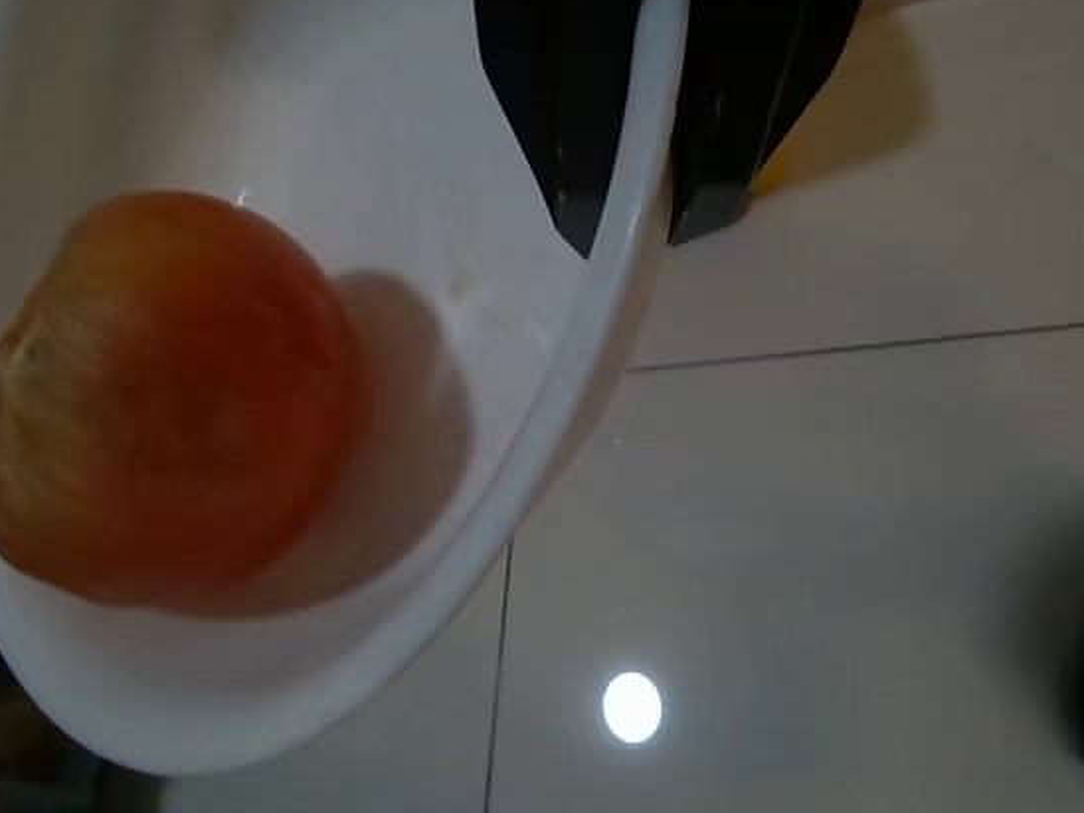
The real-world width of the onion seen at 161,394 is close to 0.05 m.
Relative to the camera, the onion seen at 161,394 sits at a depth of 0.11 m.
